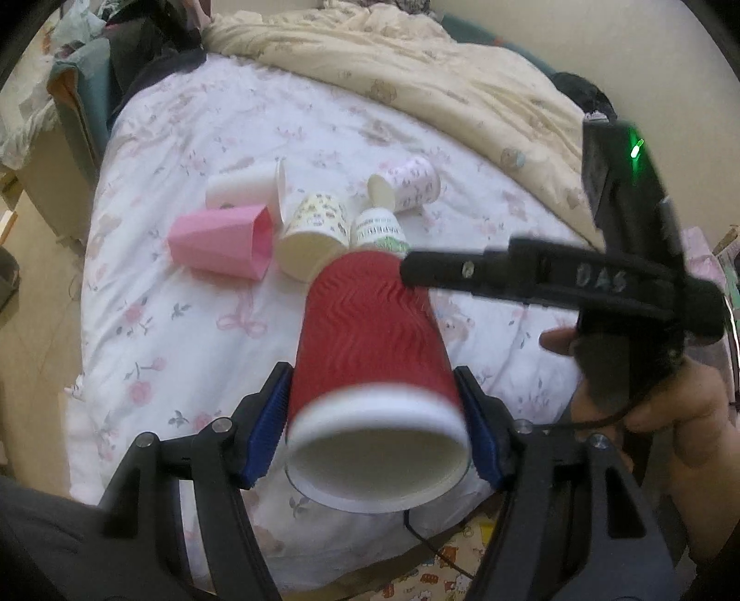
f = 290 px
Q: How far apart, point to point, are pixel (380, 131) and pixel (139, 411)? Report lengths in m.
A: Just about 0.520 m.
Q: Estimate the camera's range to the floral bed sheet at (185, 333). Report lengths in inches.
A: 8.3 in from the camera.
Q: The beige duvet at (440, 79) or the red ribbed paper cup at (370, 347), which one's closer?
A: The red ribbed paper cup is closer to the camera.
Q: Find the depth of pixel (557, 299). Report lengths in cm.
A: Depth: 8.6 cm.
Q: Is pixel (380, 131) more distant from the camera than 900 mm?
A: No
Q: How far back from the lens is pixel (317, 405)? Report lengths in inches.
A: Roughly 3.2 in.
